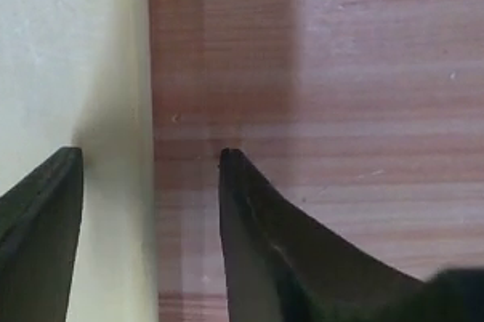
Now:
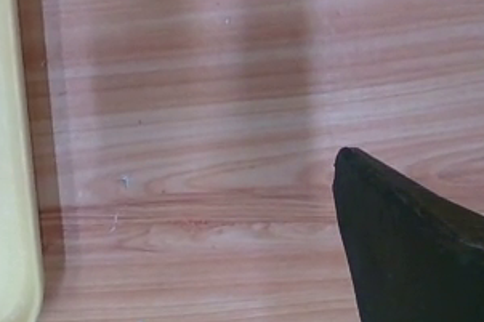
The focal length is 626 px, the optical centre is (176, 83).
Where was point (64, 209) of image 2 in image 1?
[187, 296]
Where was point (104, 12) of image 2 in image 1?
[272, 53]
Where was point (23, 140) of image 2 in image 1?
[141, 218]
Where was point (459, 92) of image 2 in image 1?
out of view
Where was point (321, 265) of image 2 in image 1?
out of view
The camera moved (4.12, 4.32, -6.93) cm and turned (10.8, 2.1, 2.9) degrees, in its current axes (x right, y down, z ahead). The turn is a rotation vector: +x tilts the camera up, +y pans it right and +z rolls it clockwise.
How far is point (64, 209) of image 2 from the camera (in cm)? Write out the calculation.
Match in image 1: (187, 296)
Lens distortion: small
Corrected for the turn = (187, 296) rotated by (-10.8, -2.1, -2.9) degrees = (179, 438)
Parallax in y = 438 − 209 = 229 px
Pixels from centre = 438 − 83 = 355 px
Depth = (focal length × move down − pixels from centre × move ahead) ÷ parallax = (626 × 4.32 − 355 × (-6.93)) ÷ 229 = (2704.32 − (-2460.15)) ÷ 229 = 5164.47 ÷ 229 = 22.6 cm
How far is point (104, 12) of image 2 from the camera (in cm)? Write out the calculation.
Match in image 1: (272, 53)
Lens distortion: small
Corrected for the turn = (272, 53) rotated by (-10.8, -2.1, -2.9) degrees = (251, 167)
Parallax in y = 167 − 12 = 155 px
Pixels from centre = 167 − 83 = 84 px
Depth = (focal length × move down − pixels from centre × move ahead) ÷ parallax = (626 × 4.32 − 84 × (-6.93)) ÷ 155 = (2704.32 − (-582.12)) ÷ 155 = 3286.44 ÷ 155 = 21.2 cm
